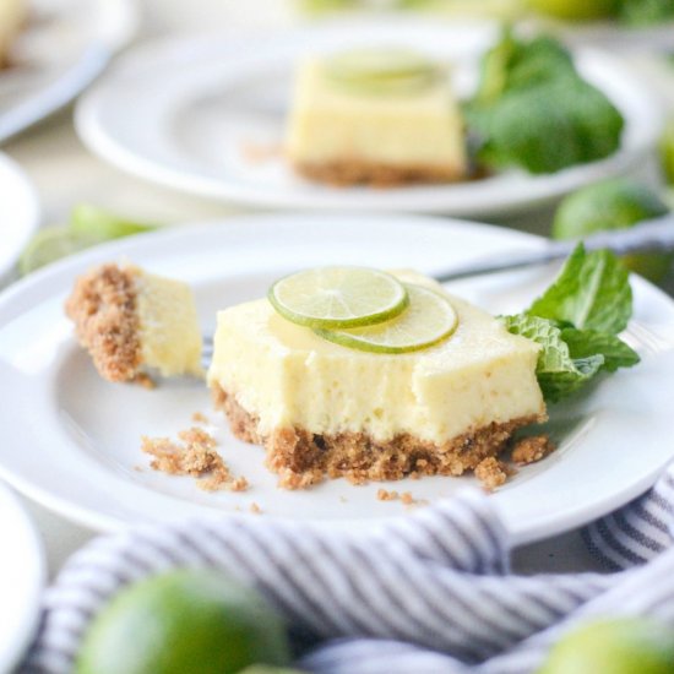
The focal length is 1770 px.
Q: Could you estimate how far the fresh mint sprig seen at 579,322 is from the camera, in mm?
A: I'd say 446 mm.
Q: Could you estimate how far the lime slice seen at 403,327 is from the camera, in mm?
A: I'd say 420 mm.
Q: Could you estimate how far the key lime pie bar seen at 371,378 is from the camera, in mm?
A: I'd say 414 mm.
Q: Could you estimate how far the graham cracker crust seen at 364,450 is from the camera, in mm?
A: I'd say 419 mm.
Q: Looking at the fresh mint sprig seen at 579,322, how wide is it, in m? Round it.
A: Just about 0.03 m.
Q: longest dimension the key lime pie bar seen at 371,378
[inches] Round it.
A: Probably 3 in.
